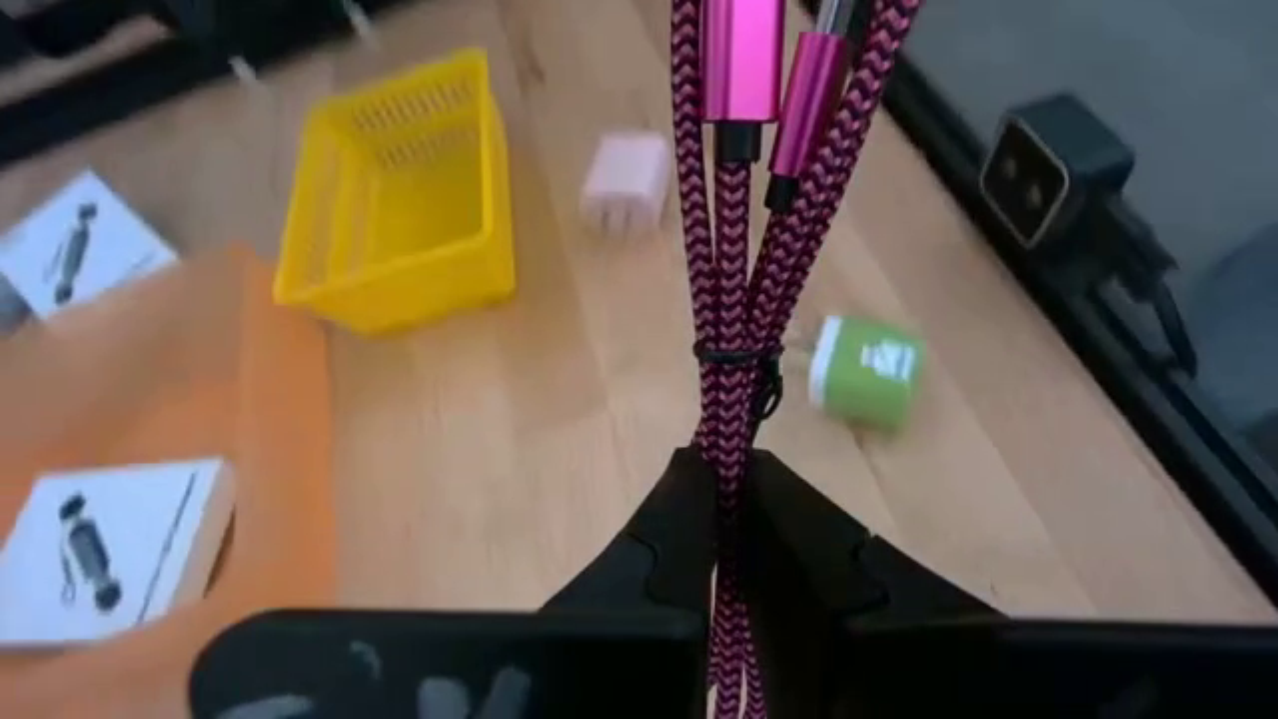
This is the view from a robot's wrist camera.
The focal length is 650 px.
To crop the green plug block @ (867, 358) out of this picture while leaving the white card @ (60, 276) in, which edge, left or right, should the crop come from?
Right.
A vertical partition drawn in the image halfway between the white card @ (60, 276) and the green plug block @ (867, 358) splits the picture in two. Which part holds the white card @ (60, 276): right or left?
Left.
